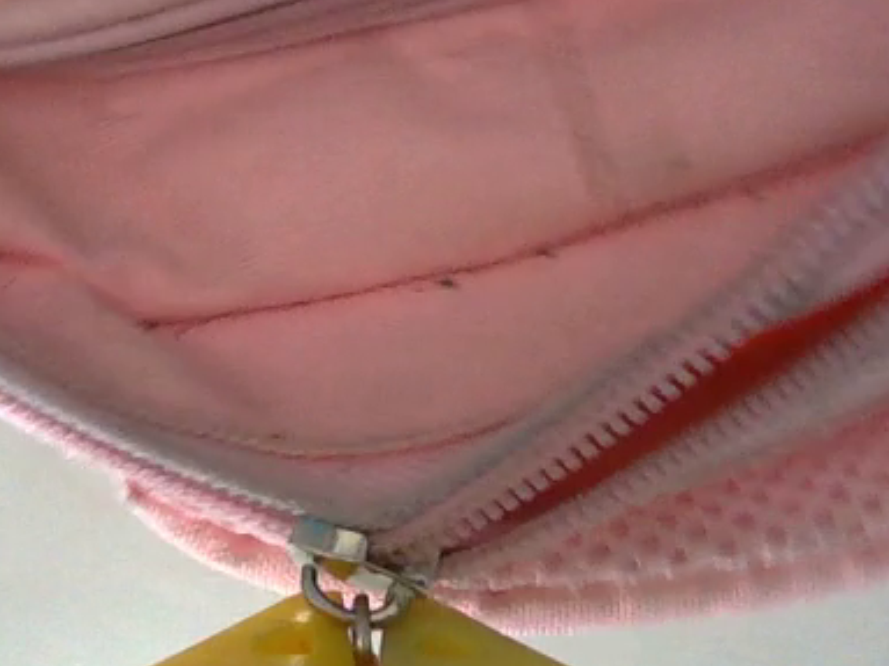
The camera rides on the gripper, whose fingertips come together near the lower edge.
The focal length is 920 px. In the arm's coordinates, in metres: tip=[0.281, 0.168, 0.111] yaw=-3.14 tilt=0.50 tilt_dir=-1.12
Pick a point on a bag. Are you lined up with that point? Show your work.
Bag: pixel (548, 179)
Spot straight below the gripper: (455, 505)
Gap right in the image ≈ 0.014 m
Gap up in the image ≈ 0.059 m
Image right, in the arm's axes = (cos(yaw), sin(yaw)) = (cos(-3.14), sin(-3.14)) = (-1.000, -0.002)
Image up, in the arm's axes = (-sin(yaw), cos(yaw)) = (0.002, -1.000)
Move = gap right × image right + gap up × image up = 0.014 × (-1.000, -0.002) + 0.059 × (0.002, -1.000) = (-0.014, -0.059) m
New position = tip + move = (0.281, 0.168) + (-0.014, -0.059) = (0.267, 0.109) m
Length of the move = √((-0.014)² + (-0.059)²) = 0.061 m
Lined up (within 0.02 m)? 0.061 ≥ 0.02, so no
